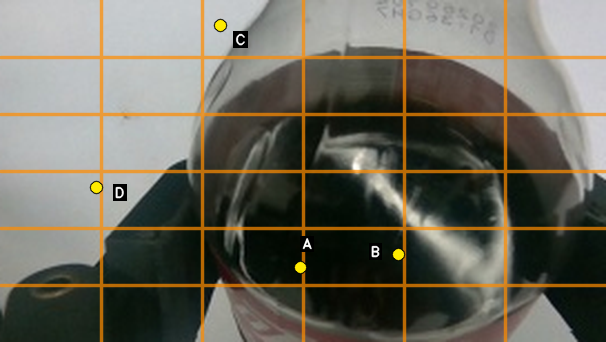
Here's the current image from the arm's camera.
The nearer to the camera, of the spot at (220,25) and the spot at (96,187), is the spot at (96,187).
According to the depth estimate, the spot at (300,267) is 7 centimeters from the camera.
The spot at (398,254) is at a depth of 7 centimeters.
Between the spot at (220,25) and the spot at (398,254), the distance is 29 centimeters.
